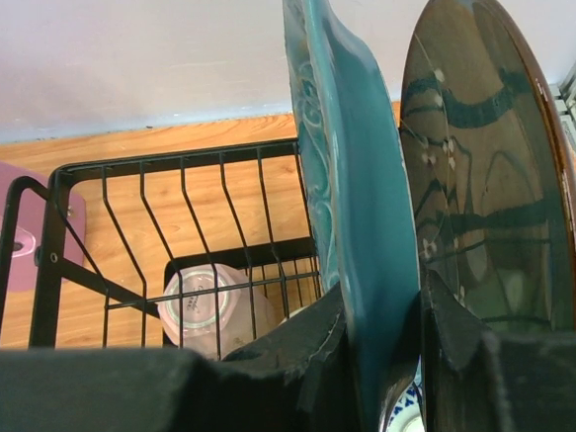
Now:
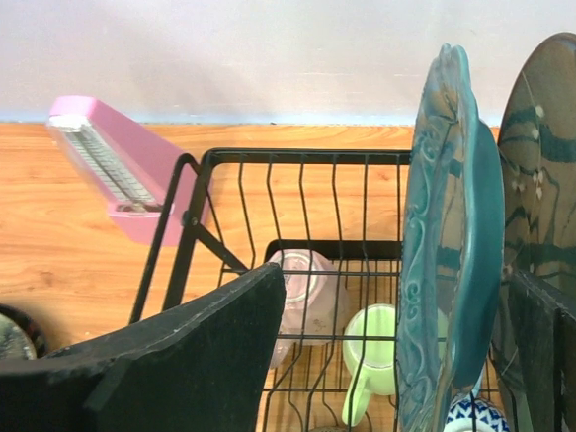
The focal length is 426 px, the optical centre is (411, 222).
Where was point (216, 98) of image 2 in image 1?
[70, 105]
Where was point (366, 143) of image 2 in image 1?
[260, 136]
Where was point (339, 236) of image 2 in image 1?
[243, 242]
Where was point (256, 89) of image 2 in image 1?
[119, 90]
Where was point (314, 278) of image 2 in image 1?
[225, 294]
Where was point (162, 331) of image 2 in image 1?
on the gripper
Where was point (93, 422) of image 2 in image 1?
on the gripper
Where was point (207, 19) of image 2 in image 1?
[31, 8]
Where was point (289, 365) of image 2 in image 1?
hidden
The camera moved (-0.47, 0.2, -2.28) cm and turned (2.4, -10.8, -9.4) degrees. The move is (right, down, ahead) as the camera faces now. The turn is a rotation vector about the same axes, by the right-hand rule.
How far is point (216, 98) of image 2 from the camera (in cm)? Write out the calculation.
Match in image 1: (70, 105)
Lens distortion: small
Corrected for the turn = (70, 105) rotated by (-2.4, 10.8, 9.4) degrees = (207, 95)
Parallax in x = 207 - 216 = -9 px, too small to triangulate
Depth ≈ 59.8 cm
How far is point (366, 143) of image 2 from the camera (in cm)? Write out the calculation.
Match in image 1: (260, 136)
Lens distortion: small
Corrected for the turn = (260, 136) rotated by (-2.4, 10.8, 9.4) degrees = (360, 142)
Parallax in x = 360 - 366 = -6 px, too small to triangulate
Depth ≈ 61.8 cm
